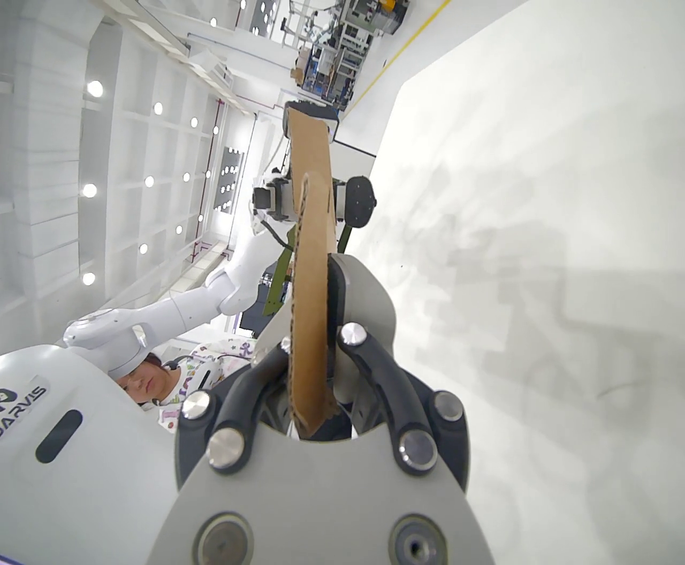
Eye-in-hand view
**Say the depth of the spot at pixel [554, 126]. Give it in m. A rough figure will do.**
~0.2 m

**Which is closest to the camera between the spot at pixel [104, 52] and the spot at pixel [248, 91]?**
the spot at pixel [104, 52]

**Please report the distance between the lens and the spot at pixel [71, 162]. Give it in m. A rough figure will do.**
~3.5 m

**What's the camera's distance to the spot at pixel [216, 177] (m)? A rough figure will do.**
~6.0 m

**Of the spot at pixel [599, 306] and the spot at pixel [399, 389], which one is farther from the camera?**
the spot at pixel [599, 306]

